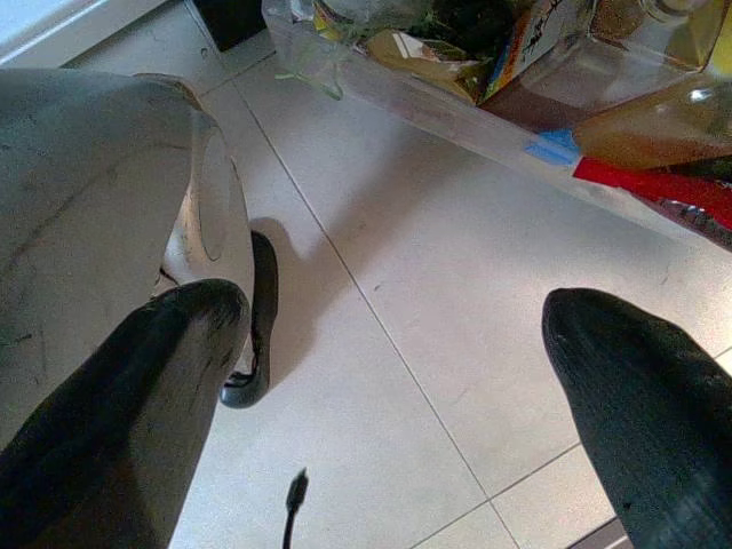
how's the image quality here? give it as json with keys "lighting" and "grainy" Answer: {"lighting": "uneven, with soft shadows on the floor", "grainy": true}
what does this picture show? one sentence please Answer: two dark gripper fingers are over a pale tiled floor, with a scuffed whitish object on the left, a black cable tip near the bottom, and a clear plastic bin of bottles and packages at the top right.
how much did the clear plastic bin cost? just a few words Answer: can't tell from the photo
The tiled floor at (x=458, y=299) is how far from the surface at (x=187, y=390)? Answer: 517 mm
